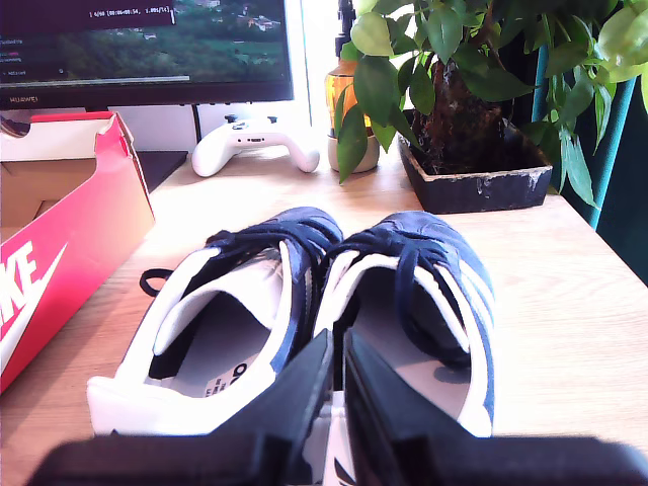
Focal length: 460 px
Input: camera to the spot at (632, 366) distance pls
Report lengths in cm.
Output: That's 28.0 centimeters.
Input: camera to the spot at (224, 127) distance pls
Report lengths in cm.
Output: That's 59.2 centimeters.
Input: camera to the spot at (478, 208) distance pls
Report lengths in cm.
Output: That's 45.2 centimeters.
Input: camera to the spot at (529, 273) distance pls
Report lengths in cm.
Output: That's 36.4 centimeters.
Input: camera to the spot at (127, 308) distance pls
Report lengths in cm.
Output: That's 35.9 centimeters.
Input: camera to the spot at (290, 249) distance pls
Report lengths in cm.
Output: That's 24.1 centimeters.
